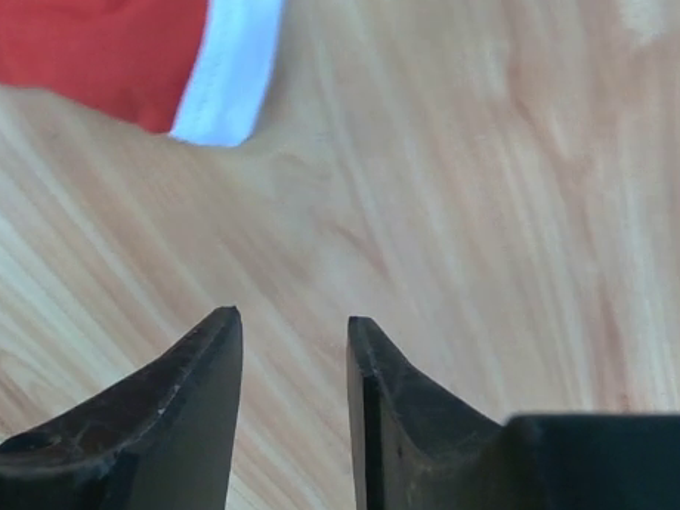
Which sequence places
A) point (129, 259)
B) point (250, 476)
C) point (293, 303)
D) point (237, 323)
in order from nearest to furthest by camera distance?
point (237, 323) < point (129, 259) < point (293, 303) < point (250, 476)

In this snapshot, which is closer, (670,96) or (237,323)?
(237,323)

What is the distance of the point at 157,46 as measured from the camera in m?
0.143

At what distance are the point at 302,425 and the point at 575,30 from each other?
0.157m

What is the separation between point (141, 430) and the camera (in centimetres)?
7.8

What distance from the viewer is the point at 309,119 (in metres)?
0.179

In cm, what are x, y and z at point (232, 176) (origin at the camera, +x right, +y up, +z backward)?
(-3.1, 2.2, -18.0)

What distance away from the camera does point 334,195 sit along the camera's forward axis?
19.2 centimetres

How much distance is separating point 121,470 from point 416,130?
0.479ft

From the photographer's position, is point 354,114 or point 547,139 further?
point 547,139

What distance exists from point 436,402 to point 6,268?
135 mm

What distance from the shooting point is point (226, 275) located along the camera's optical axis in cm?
19.3

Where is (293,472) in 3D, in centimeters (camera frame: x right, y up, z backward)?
(-1.7, -8.0, -23.5)

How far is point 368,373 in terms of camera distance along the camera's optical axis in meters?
0.101

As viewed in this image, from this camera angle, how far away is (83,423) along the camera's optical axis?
80 mm

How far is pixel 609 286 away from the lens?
0.241 m

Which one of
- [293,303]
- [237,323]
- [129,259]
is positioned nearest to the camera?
[237,323]

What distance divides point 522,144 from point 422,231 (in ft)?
0.138

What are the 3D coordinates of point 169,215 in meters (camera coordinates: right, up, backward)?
(-0.049, 0.011, -0.179)

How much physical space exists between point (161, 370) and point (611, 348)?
0.678 ft

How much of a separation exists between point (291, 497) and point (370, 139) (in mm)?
139

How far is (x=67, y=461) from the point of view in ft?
0.202

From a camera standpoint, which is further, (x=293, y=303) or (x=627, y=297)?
(x=627, y=297)
